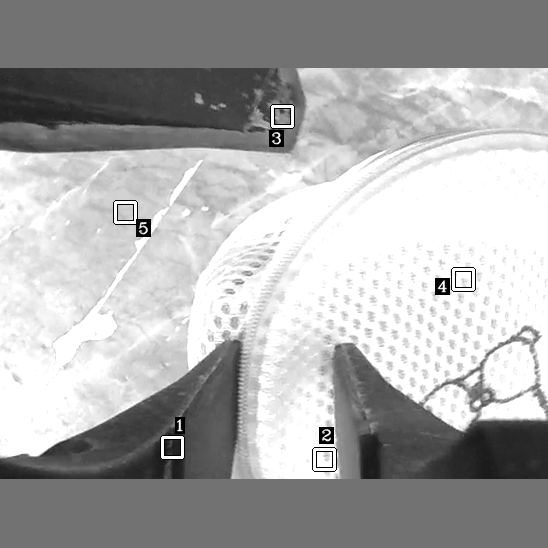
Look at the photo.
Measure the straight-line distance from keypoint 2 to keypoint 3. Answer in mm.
94 mm

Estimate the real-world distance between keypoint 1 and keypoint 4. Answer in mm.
107 mm

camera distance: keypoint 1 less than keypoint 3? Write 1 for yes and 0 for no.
1

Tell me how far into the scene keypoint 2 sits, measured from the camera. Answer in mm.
147 mm

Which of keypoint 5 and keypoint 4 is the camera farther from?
keypoint 5

